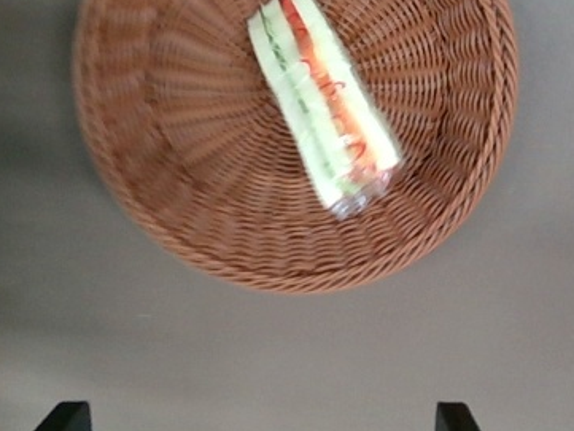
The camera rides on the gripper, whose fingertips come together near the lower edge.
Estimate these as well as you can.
### how far do I still have to push forward to be even with the basket at (167, 145)
Answer in millimetres. No need to be exact.
318

### How far is the basket at (167, 145) displaced sideways from the gripper fingers (millimetres)? No need to be exact. Count left as positive.
97

### Find the left/right offset of the sandwich at (323, 97) relative to the tips of the gripper. Answer in millimetres. No need to be exact. Use signs: + is left.
-19

### How far in front of the tool tip does the sandwich at (323, 97) sit along the tool axis, ignoring sideways offset (millimetres)? No need to be exact.
225

### you need to point at the sandwich at (323, 97) - up or down in your camera picture?
up

### Does the hand have to go higher or lower in its camera image to point at the basket at (167, 145)?
up

